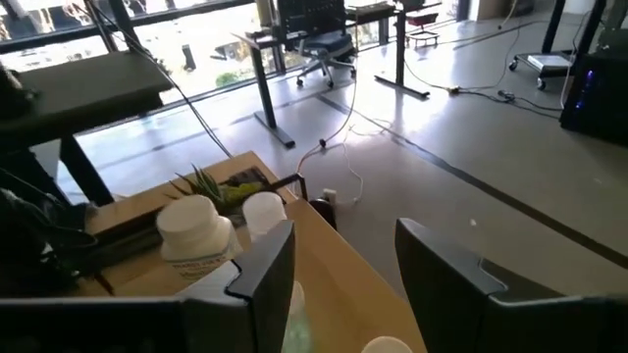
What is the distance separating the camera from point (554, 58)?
2.767m

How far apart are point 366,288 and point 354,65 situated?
11.729 feet

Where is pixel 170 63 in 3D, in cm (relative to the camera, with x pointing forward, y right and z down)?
(331.0, -157.2, -118.1)

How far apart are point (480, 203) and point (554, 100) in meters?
1.464

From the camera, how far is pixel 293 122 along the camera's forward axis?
2.730 m

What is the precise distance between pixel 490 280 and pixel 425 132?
2.428 metres

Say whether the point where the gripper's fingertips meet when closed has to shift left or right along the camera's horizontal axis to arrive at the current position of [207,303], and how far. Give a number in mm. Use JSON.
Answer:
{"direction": "left", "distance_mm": 25}

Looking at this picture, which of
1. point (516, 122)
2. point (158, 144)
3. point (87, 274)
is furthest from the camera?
point (158, 144)

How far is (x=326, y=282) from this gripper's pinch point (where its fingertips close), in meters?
0.168

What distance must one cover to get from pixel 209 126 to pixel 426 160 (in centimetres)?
192.2

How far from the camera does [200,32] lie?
10.714ft

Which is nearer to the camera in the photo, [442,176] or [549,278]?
[549,278]

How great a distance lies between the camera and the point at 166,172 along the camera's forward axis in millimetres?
2355

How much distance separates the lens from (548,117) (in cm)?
233.1

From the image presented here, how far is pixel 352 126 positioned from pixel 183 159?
135.0cm

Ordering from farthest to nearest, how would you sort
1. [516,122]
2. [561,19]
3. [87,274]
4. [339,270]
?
[561,19] → [516,122] → [87,274] → [339,270]

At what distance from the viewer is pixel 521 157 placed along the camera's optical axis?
1.987 meters

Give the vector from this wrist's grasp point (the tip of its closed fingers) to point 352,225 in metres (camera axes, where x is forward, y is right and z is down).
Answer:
(1.580, 0.161, 0.242)

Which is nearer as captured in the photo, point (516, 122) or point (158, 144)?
point (516, 122)

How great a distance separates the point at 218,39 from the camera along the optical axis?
11.018 ft

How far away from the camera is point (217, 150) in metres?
2.526

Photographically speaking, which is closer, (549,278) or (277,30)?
(549,278)

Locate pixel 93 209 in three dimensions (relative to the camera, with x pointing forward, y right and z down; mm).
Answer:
(609, -438, 65)

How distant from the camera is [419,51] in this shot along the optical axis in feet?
12.502

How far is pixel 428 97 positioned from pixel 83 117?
262.8cm

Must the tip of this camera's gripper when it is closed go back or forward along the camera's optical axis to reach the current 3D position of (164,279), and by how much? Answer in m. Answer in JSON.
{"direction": "forward", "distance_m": 0.360}

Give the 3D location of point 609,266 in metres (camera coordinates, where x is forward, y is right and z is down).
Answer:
(1.324, 1.215, 0.380)
